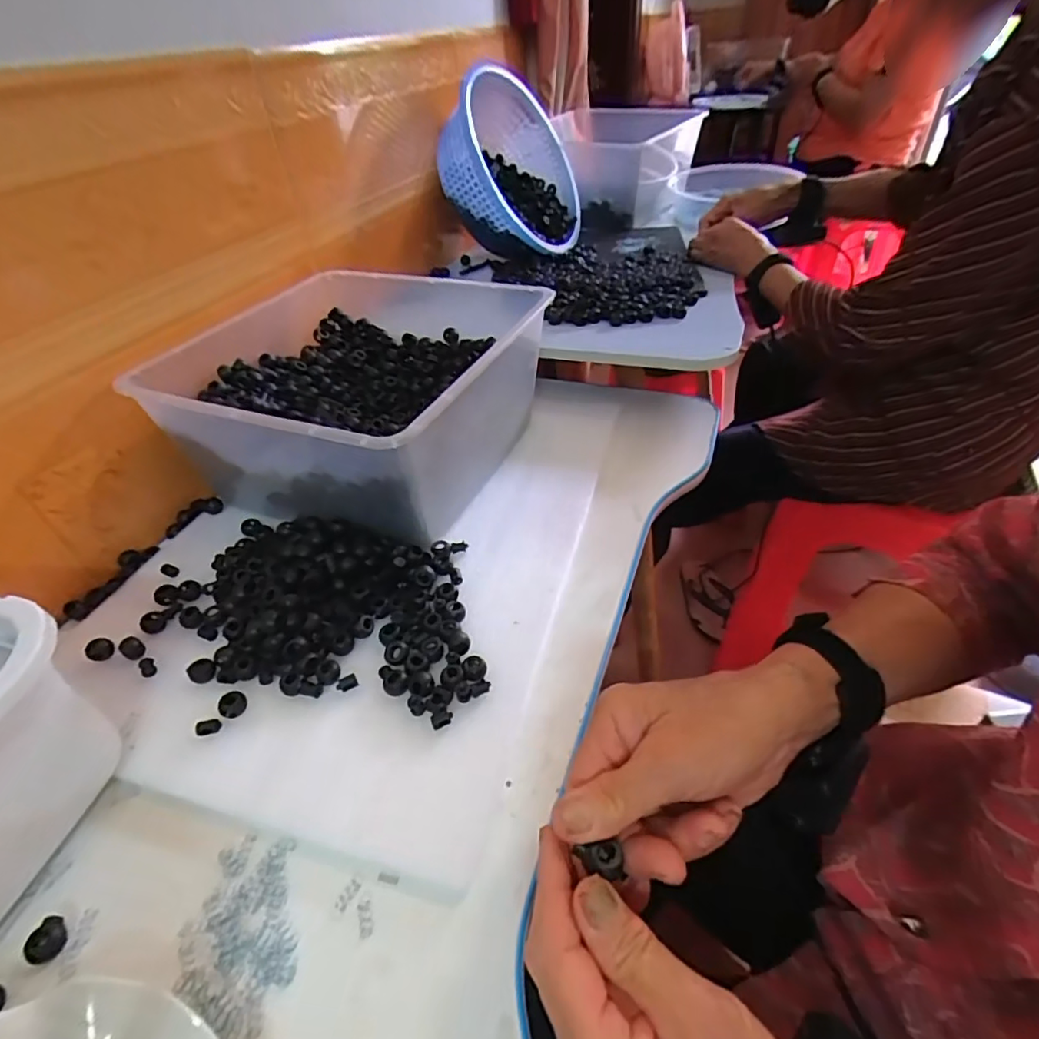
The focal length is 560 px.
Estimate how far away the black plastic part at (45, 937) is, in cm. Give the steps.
Endpoints: (64, 920), (27, 962)
True size ≈ 3.0 cm
Size in pixels = sqrt((64 - 27)^2 + (962 - 920)^2) = 56 px
Distance = focal length * true size / size in pixels = 560 * 3.0 / 56 = 30.0 cm
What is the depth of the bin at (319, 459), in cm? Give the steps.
Endpoints: (120, 377), (512, 449)
True size ≈ 40.5 cm
Size in pixels = sqrt((512 - 120)^2 + (449 - 377)^2) = 399 px
Distance = focal length * true size / size in pixels = 560 * 40.5 / 399 = 56.8 cm
